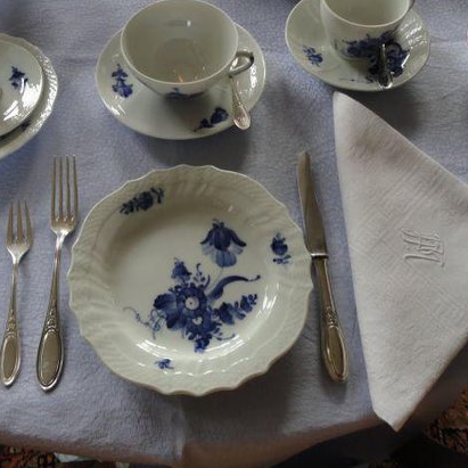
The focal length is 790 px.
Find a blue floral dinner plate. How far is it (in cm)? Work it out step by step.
Pixel: (189, 279)
Opposite edges: (71, 281), (310, 277)
Span in the image = sqrt((310 - 71)^2 + (281 - 277)^2) = 239 px
Physical span: about 18.9 cm
Distance from the camera = focal length * physical span / span in the image = 790 * 18.9 / 239 = 62.5 cm
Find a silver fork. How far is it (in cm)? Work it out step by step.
Pixel: (60, 231)
Opposite edges: (47, 391), (67, 156)
Span in the image = sqrt((67 - 47)^2 + (391 - 156)^2) = 236 px
Physical span: about 19.7 cm
Distance from the camera = focal length * physical span / span in the image = 790 * 19.7 / 236 = 65.9 cm
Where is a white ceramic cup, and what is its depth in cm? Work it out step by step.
Pixel: (181, 47)
Opposite edges: (121, 43), (252, 55)
Span in the image = sqrt((252 - 121)^2 + (55 - 43)^2) = 132 px
Physical span: about 12.6 cm
Distance from the camera = focal length * physical span / span in the image = 790 * 12.6 / 132 = 75.4 cm
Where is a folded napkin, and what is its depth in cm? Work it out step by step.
Pixel: (416, 256)
Opposite edges: (372, 113), (436, 379)
Span in the image = sqrt((436 - 372)^2 + (379 - 113)^2) = 274 px
Physical span: about 21.5 cm
Distance from the camera = focal length * physical span / span in the image = 790 * 21.5 / 274 = 62.0 cm
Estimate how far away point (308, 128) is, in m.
0.726
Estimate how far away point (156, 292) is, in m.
0.622
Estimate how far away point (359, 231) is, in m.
0.637
